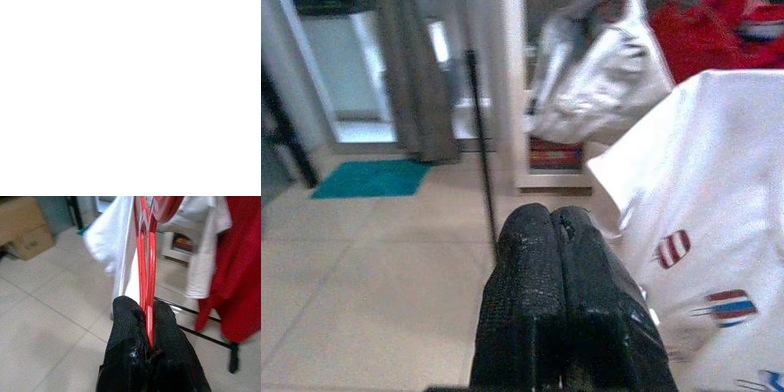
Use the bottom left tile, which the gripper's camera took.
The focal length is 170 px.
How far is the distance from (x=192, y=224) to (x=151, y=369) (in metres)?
0.497

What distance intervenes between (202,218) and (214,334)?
687 millimetres

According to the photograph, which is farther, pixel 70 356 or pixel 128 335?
pixel 70 356

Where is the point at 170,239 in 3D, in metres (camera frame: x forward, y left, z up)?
(1.199, -0.295, 0.383)

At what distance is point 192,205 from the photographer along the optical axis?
0.431m

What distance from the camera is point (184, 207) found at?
0.452 m

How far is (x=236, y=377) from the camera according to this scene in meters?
0.756

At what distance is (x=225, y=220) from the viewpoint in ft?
1.619

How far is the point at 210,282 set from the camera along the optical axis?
1.754 ft

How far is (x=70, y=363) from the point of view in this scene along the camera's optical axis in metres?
0.793

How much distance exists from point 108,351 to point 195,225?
49.4 cm

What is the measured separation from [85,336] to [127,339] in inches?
34.90

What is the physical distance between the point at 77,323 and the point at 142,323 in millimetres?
938

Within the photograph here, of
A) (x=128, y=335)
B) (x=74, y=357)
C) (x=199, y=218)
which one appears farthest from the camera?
(x=74, y=357)

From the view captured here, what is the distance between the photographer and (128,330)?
0.064 m

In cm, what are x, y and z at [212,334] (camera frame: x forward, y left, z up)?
(89.4, -44.6, -23.5)

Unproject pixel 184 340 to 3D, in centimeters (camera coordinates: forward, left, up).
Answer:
(6.5, -2.1, -1.9)

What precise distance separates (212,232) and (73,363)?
0.794m

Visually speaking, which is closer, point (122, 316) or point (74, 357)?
point (122, 316)

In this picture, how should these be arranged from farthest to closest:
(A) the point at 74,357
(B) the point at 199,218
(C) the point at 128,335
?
1. (A) the point at 74,357
2. (B) the point at 199,218
3. (C) the point at 128,335

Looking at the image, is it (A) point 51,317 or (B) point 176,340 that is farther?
(A) point 51,317

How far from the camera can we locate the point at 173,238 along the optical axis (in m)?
1.200

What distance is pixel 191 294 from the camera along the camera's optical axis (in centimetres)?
56.0
